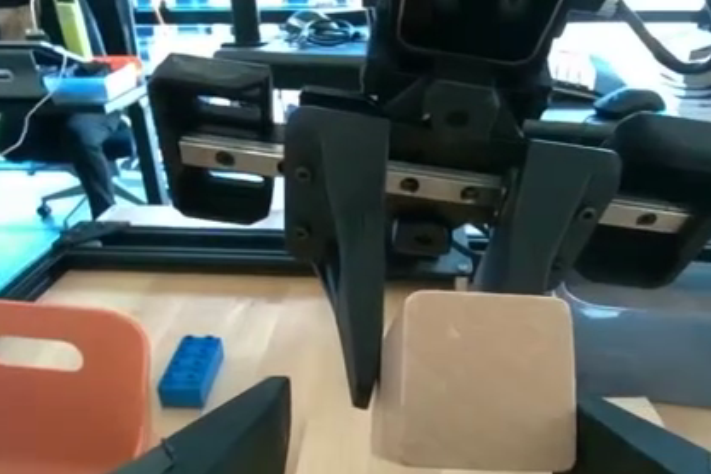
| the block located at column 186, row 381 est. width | 36 mm |
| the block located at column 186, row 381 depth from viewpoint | 399 mm |
